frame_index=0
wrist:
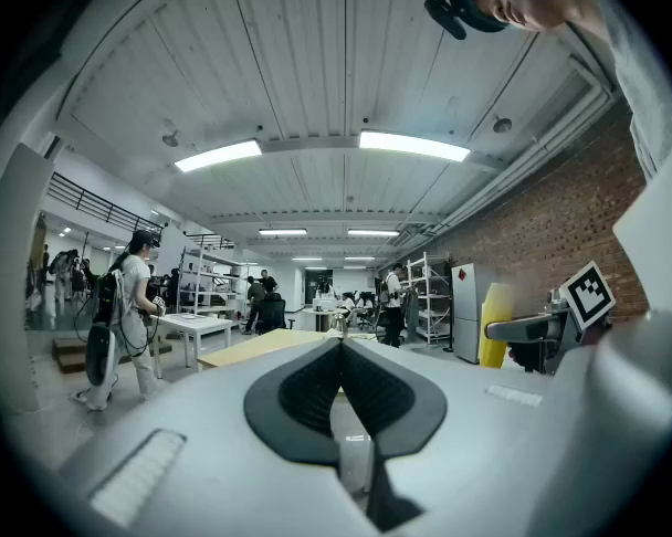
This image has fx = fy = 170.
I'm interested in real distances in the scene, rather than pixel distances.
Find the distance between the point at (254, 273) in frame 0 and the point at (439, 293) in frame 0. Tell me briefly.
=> About 5.40m apart.
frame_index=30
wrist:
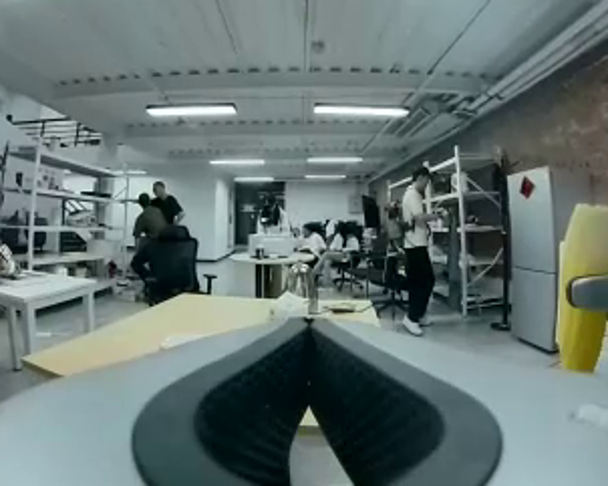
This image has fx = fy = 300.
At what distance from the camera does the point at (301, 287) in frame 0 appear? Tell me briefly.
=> Roughly 5.40m.
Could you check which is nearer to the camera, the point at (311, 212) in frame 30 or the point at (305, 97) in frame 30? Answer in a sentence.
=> It looks like the point at (305, 97) in frame 30 is nearer.
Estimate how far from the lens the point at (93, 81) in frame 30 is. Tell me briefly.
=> 2.91m, roughly.
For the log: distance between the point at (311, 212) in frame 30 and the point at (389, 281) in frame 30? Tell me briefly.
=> Around 2.35m.
